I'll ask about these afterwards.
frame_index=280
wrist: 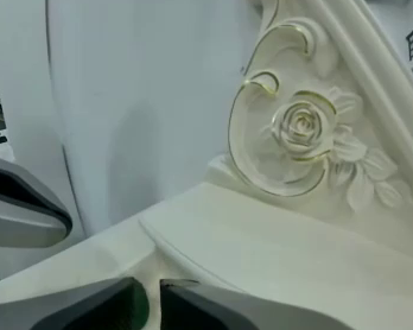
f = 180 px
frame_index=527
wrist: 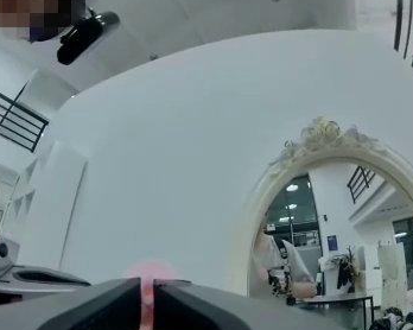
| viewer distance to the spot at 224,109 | 70.8 cm |
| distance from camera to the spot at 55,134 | 189.1 cm |
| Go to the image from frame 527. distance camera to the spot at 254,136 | 60.1 cm |
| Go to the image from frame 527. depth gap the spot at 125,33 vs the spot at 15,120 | 117.9 cm |
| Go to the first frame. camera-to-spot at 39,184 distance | 11.3 cm |
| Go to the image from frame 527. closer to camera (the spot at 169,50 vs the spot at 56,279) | The spot at 56,279 |
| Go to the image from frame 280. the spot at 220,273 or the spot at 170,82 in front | The spot at 220,273 |
